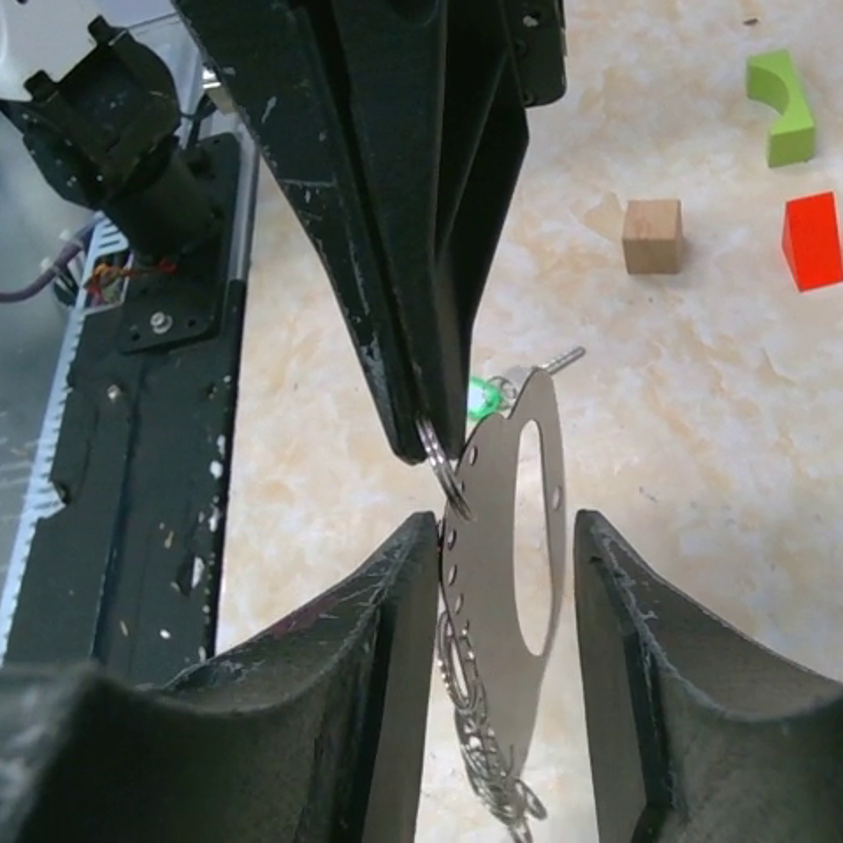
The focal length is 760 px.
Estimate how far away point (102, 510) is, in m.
0.434
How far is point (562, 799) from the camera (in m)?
0.317
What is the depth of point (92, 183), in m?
0.441
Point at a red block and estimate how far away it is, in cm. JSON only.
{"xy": [808, 241], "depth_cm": 40.5}
